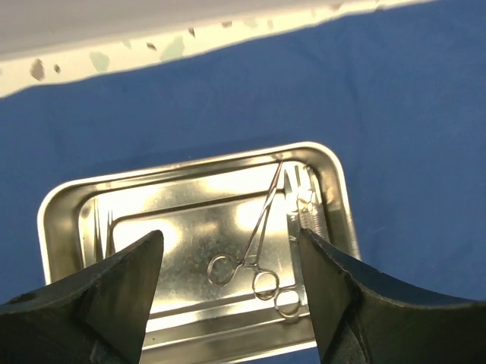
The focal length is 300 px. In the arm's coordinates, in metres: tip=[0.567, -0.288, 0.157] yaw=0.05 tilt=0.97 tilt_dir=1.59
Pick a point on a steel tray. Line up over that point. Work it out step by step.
Steel tray: at (189, 162)
Where the gripper would land: (230, 228)
Gap right in the picture ≈ -0.036 m
Gap up in the picture ≈ 0.055 m
Picture right, in the arm's axes = (cos(yaw), sin(yaw)) = (cos(0.05), sin(0.05)) = (0.999, 0.050)
Picture up, in the arm's axes = (-sin(yaw), cos(yaw)) = (-0.050, 0.999)
Move = gap right × picture right + gap up × picture up = -0.036 × (0.999, 0.050) + 0.055 × (-0.050, 0.999) = (-0.039, 0.053) m
Goal = tip + move = (0.567, -0.288) + (-0.039, 0.053) = (0.528, -0.235) m
Distance to move = √((-0.039)² + 0.053²) = 0.066 m
Lined up to begin with (within 0.02 m)? 0.066 ≥ 0.02, so no
